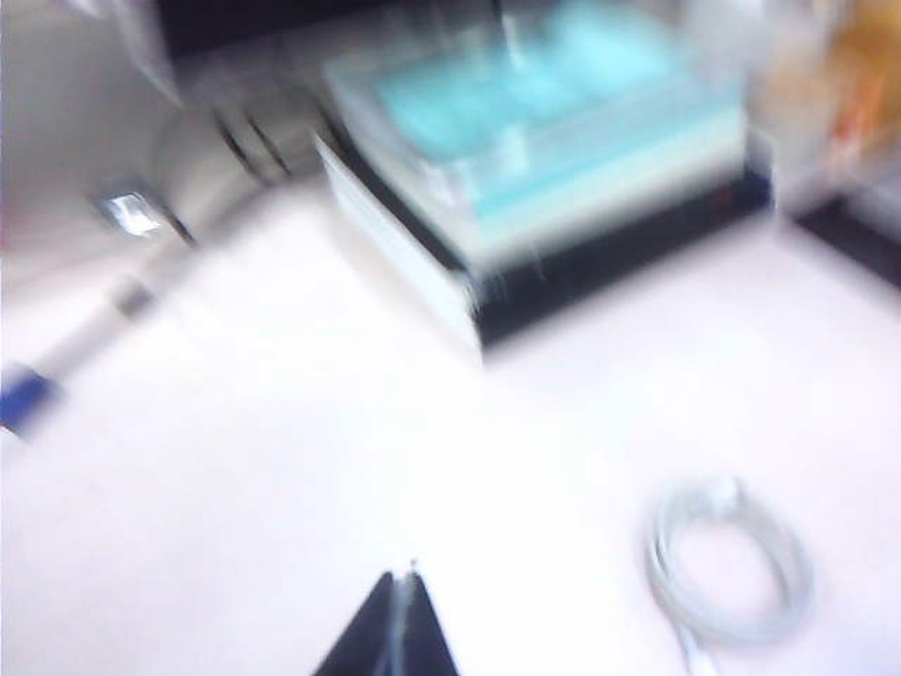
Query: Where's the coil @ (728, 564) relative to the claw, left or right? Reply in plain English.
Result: The coil @ (728, 564)? right.
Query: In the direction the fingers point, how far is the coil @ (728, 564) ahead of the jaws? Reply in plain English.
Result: Around 16.6 cm forward.
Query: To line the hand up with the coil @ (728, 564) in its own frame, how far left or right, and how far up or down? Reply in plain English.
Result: Move 14.2 cm right and 17.7 cm down.
